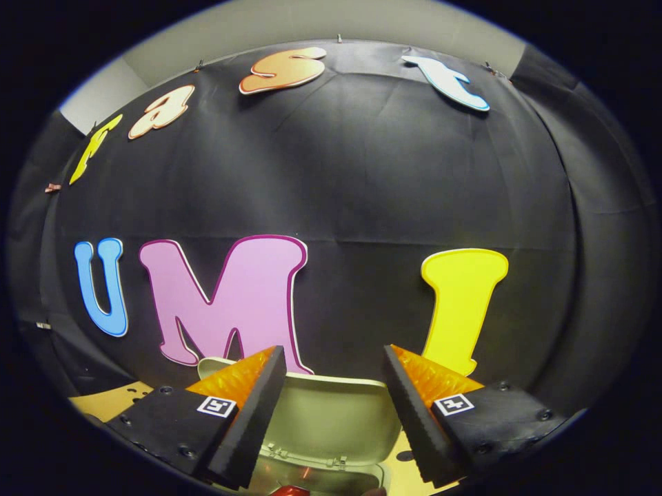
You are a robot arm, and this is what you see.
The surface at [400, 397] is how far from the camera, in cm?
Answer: 8.3 centimetres
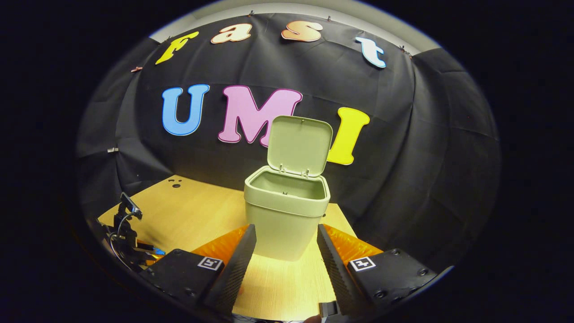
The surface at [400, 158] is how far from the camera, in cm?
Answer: 58.6 centimetres
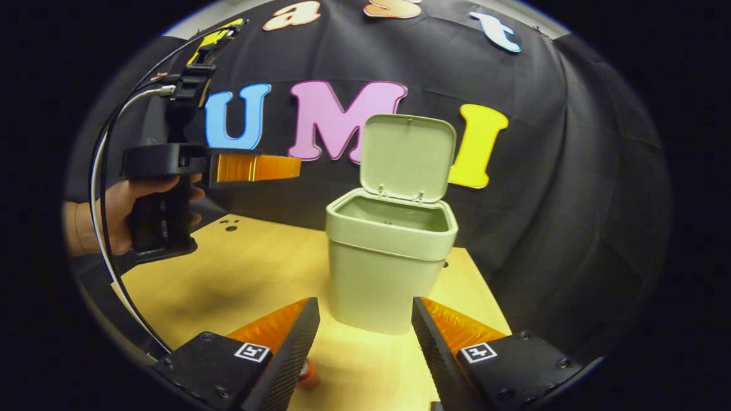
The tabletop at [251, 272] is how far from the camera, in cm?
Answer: 51.4 centimetres
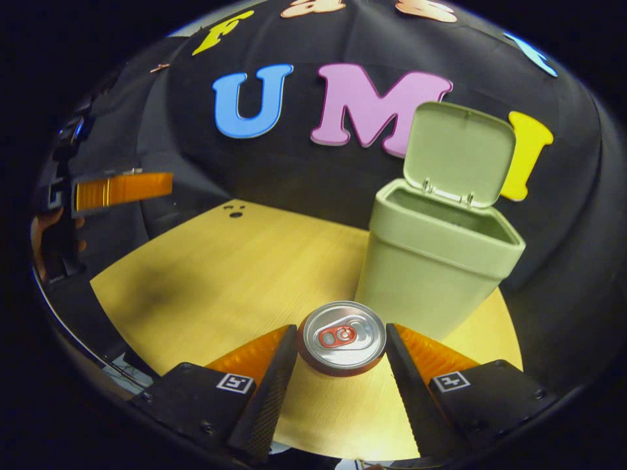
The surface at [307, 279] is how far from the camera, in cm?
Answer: 50.4 centimetres
